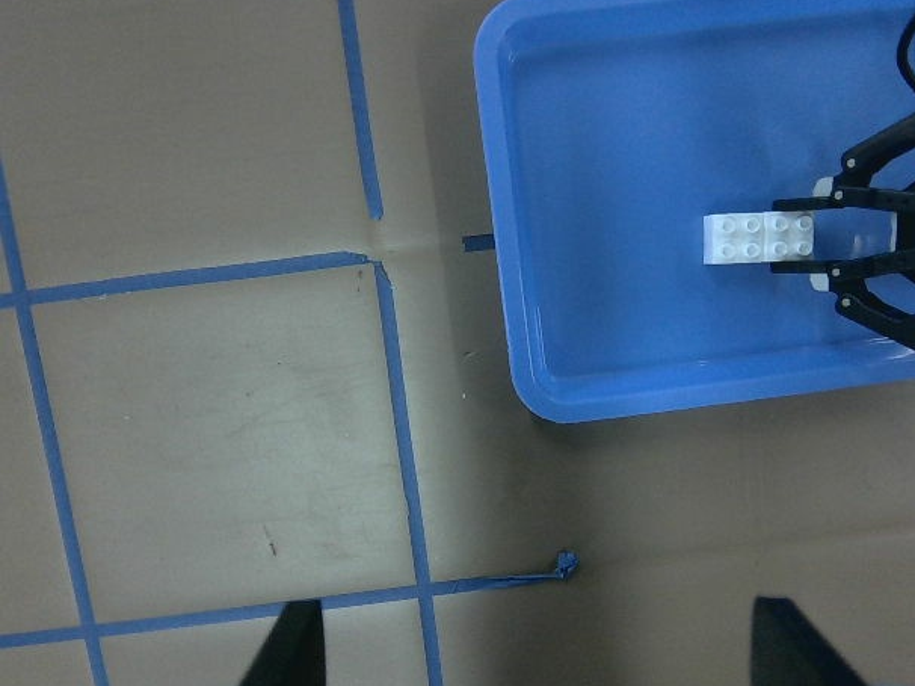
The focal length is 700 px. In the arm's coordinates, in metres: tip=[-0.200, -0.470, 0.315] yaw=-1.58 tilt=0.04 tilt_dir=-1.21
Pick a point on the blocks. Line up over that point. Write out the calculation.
Blocks: at (754, 239)
Where the gripper would land: (491, 392)
Gap right in the picture ≈ 0.171 m
Gap up in the picture ≈ 0.100 m
Picture right, in the arm's axes = (cos(yaw), sin(yaw)) = (cos(-1.58), sin(-1.58)) = (-0.009, -1.000)
Picture up, in the arm's axes = (-sin(yaw), cos(yaw)) = (1.000, -0.009)
Move = gap right × picture right + gap up × picture up = 0.171 × (-0.009, -1.000) + 0.100 × (1.000, -0.009) = (0.098, -0.172) m
Goal = tip + move = (-0.200, -0.470) + (0.098, -0.172) = (-0.102, -0.642) m
Distance to move = √(0.098² + (-0.172)²) = 0.198 m
Lined up before the move (within 0.02 m)? 0.198 ≥ 0.02, so no
